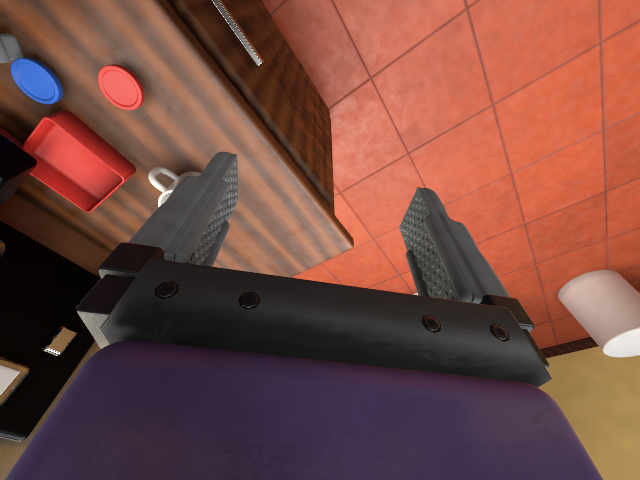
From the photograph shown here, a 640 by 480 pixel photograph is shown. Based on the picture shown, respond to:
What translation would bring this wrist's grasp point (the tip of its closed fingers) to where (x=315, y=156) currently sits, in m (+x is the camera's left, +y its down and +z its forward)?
(0.014, -0.184, 0.536)

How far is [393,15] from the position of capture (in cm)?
108.4

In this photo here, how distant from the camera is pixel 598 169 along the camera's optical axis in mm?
1479

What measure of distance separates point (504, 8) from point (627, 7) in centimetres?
46.8

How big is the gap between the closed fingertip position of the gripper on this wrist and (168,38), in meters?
0.407

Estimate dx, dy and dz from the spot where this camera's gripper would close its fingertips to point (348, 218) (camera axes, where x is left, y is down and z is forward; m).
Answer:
(-0.176, -0.109, 1.567)

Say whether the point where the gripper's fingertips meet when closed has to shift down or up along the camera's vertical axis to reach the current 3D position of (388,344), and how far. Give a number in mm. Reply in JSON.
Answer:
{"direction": "down", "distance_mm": 48}

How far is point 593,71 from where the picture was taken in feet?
3.910

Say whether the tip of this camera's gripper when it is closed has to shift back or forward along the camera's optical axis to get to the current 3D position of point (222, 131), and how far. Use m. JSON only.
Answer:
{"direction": "forward", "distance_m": 0.313}

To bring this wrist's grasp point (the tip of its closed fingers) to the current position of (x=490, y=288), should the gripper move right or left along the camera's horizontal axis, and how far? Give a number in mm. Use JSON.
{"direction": "right", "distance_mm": 55}

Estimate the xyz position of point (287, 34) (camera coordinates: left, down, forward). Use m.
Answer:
(0.134, -0.846, 1.129)

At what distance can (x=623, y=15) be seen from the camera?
42.15 inches

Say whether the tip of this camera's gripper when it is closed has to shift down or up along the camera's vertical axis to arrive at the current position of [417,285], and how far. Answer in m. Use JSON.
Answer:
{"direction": "down", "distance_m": 0.046}

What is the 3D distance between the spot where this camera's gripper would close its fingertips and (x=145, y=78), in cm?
43.5

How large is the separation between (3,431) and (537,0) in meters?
1.870

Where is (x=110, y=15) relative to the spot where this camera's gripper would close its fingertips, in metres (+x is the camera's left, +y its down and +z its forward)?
(0.285, -0.276, 0.217)

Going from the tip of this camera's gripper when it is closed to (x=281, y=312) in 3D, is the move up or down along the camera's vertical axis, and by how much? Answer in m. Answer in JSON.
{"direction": "down", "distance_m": 0.042}

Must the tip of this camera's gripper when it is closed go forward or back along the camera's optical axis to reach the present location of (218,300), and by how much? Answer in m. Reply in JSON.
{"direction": "back", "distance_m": 0.091}

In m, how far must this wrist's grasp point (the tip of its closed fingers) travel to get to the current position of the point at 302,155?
0.479

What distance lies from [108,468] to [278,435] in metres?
0.023
